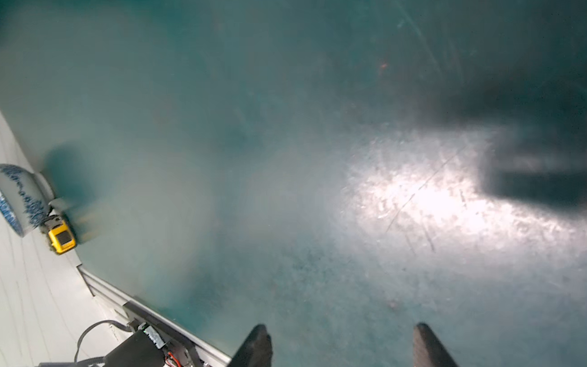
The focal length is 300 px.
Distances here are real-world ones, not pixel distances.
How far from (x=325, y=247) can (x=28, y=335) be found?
729mm

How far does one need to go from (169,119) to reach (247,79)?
98 mm

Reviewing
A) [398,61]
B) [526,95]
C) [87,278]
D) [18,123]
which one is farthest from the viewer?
[87,278]

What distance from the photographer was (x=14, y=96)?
50.3 cm

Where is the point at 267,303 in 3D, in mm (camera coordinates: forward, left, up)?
(260, 19, -92)

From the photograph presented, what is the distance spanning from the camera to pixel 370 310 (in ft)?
0.598

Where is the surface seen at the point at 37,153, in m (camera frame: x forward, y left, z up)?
(0.560, 0.415, 0.049)

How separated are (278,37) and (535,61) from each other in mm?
109

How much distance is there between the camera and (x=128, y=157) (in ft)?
1.065

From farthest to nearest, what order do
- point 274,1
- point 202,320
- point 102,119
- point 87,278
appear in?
1. point 87,278
2. point 202,320
3. point 102,119
4. point 274,1

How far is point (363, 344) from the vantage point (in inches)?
7.88

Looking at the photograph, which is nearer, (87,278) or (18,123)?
(18,123)

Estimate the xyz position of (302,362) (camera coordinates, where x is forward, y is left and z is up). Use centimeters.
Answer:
(26.1, -1.0, -13.9)

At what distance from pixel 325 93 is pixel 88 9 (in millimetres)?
225

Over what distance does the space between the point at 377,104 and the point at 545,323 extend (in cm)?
11.1

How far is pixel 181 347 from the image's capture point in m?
0.439

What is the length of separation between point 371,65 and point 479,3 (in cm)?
4.3

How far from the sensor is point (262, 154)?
189 mm

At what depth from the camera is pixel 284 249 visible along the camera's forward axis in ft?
0.702

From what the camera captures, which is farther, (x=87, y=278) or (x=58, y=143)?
(x=87, y=278)

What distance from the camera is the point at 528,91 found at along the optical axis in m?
0.090

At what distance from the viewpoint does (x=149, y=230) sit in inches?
14.44
